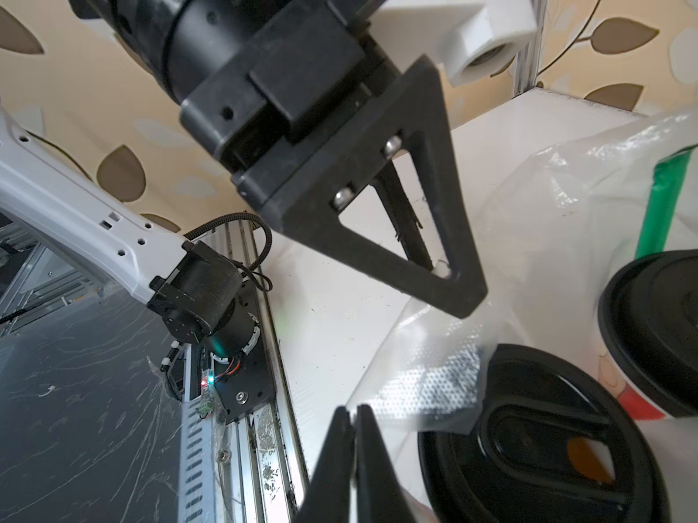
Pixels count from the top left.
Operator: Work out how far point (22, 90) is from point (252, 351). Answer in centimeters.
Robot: Approximately 50.4 cm
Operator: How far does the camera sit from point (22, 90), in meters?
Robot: Approximately 0.436 m
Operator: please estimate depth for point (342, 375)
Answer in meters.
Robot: Approximately 0.345 m
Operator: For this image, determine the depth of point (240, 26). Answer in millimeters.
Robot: Approximately 90 mm
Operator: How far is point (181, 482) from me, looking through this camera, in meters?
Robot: Approximately 0.318 m
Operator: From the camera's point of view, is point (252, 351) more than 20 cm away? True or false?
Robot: True
